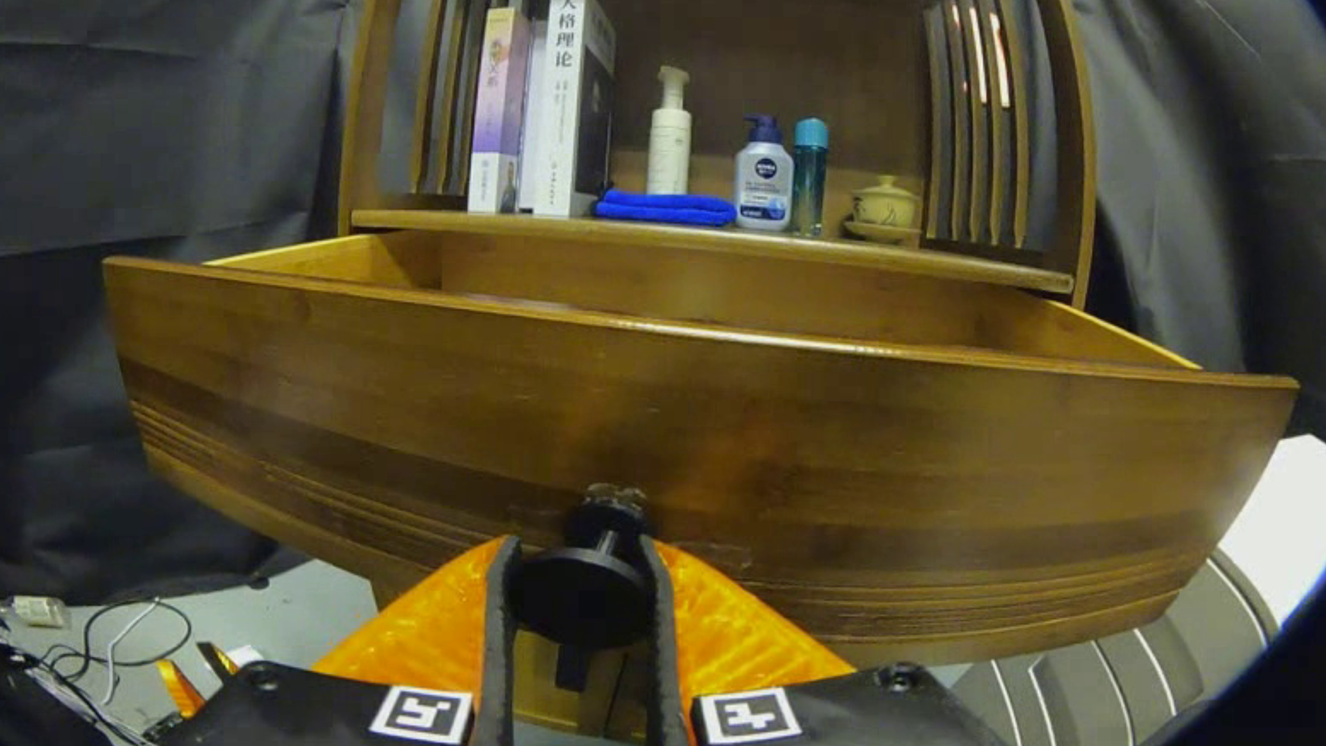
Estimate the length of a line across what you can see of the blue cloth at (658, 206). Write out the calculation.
Actual size ≈ 13.3 cm
Edge pixels: (598, 203), (734, 212)
Size in the image = √((734 - 598)² + (212 - 203)²) = 136 px
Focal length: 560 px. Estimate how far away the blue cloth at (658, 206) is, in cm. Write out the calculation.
Distance from the camera = focal length × actual size / size in the image = 560 × 13.3 / 136 = 54.8 cm
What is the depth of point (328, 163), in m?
0.881
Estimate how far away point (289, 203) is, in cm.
84.7
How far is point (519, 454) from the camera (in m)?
0.170
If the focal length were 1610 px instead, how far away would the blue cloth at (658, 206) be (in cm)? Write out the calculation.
Distance from the camera = focal length × actual size / size in the image = 1610 × 13.3 / 136 = 157.4 cm
